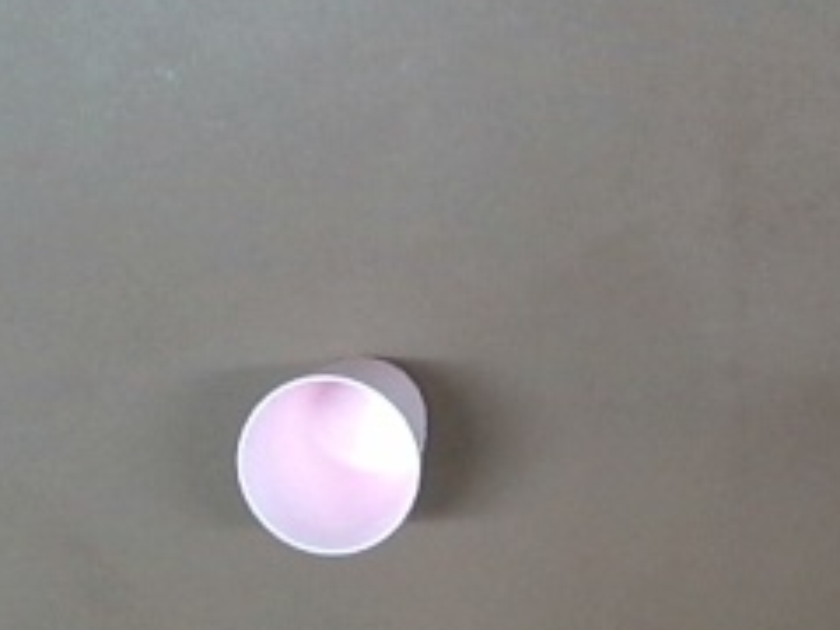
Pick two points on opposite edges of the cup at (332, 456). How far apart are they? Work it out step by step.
Real size ≈ 8.3 cm
Edges: (239, 456), (421, 456)
Size in the image = 421 - 239 = 182 px
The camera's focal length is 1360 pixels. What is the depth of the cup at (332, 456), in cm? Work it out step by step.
Distance from the camera = focal length × real size / size in the image = 1360 × 8.3 / 182 = 62.0 cm
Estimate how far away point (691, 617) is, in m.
0.66
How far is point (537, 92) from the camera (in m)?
0.61
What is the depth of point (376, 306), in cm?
63.4
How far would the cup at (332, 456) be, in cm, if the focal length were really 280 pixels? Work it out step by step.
Distance from the camera = focal length × real size / size in the image = 280 × 8.3 / 182 = 12.8 cm
